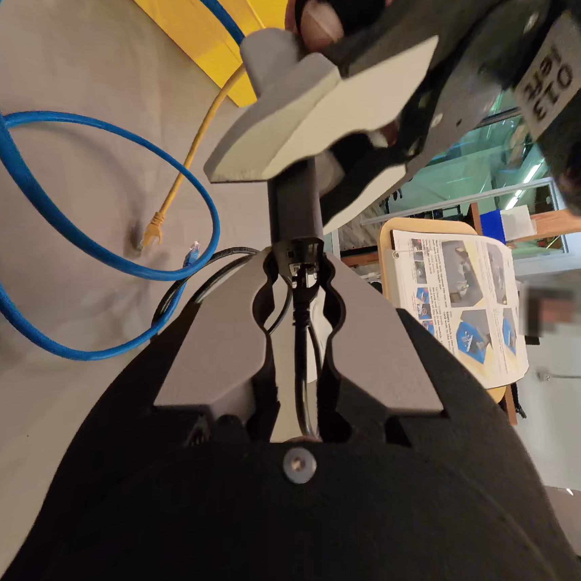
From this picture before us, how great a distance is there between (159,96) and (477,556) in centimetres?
37.5

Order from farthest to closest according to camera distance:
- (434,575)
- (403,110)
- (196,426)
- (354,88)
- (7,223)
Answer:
1. (7,223)
2. (403,110)
3. (354,88)
4. (196,426)
5. (434,575)

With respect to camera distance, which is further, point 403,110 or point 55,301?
point 55,301

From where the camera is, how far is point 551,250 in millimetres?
3304

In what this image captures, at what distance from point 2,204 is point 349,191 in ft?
0.688

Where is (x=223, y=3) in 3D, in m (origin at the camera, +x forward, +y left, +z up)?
(0.255, 0.065, 0.283)

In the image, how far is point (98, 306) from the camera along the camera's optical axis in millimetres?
209

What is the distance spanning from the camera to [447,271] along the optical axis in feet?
1.614

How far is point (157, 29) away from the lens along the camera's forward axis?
0.925 feet

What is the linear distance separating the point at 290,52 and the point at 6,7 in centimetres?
22.2

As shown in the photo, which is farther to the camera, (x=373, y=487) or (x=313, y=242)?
(x=313, y=242)

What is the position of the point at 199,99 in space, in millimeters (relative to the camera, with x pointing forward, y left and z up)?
(330, 112, 240)

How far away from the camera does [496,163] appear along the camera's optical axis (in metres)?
4.469

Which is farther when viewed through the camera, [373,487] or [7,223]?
[7,223]

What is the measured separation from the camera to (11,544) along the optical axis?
0.161 meters

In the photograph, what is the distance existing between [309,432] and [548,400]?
5.045 m

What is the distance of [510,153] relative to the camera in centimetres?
430.7

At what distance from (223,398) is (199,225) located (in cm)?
27.5

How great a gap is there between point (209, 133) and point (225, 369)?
357 mm

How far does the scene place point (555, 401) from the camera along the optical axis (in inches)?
139.49

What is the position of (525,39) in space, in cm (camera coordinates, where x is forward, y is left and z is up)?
(10.7, -10.0, 10.7)

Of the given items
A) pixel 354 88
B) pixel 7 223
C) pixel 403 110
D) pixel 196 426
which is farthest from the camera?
pixel 7 223

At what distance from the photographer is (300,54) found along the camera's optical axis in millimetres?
100
